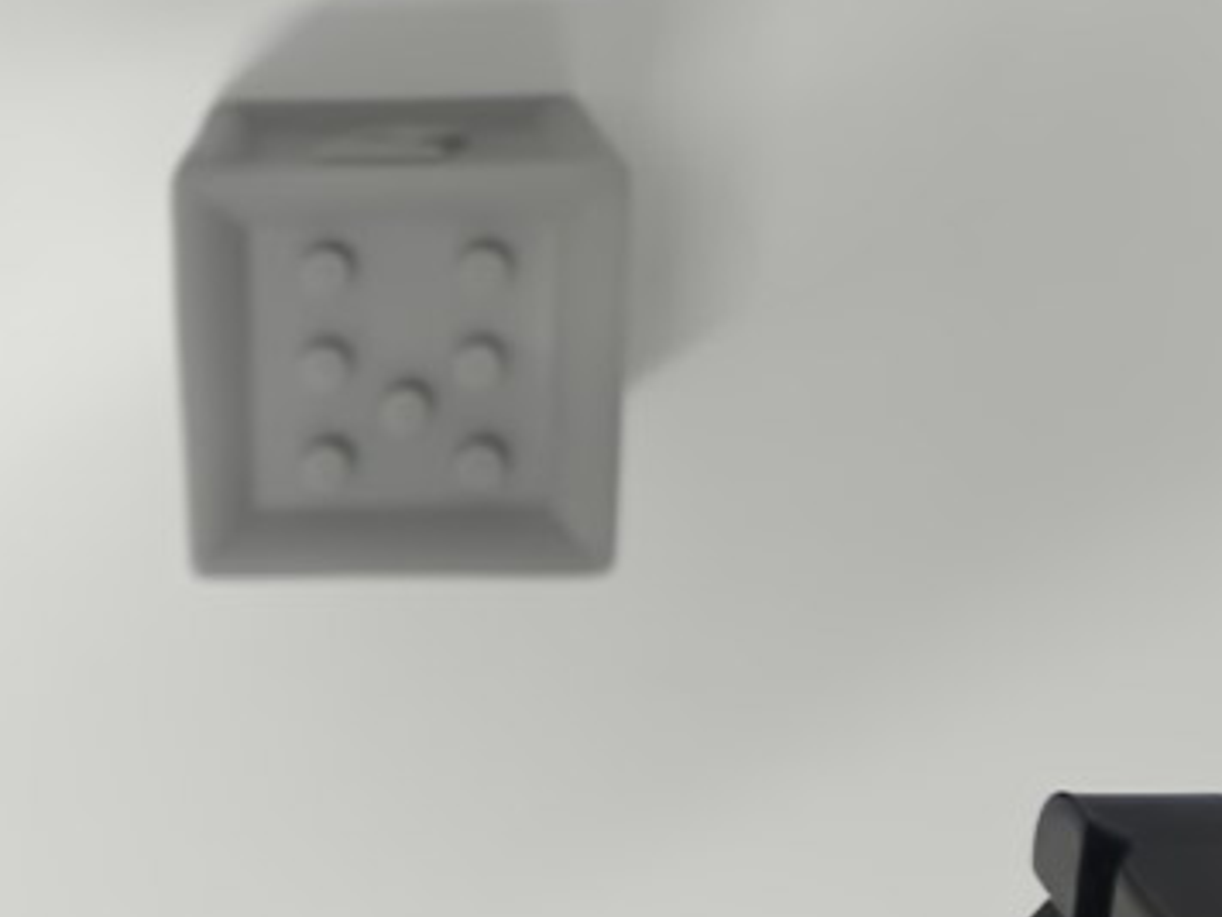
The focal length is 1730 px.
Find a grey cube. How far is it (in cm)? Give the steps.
Pixel: (399, 269)
Opposite edges: (183, 334), (623, 334)
Size in pixels = 623 - 183 = 440 px
Physical size ≈ 5.4 cm
Depth = focal length · physical size / size in pixels = 1730 · 5.4 / 440 = 21.2 cm
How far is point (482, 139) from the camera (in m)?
0.232
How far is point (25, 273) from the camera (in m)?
0.267
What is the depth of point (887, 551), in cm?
27.7
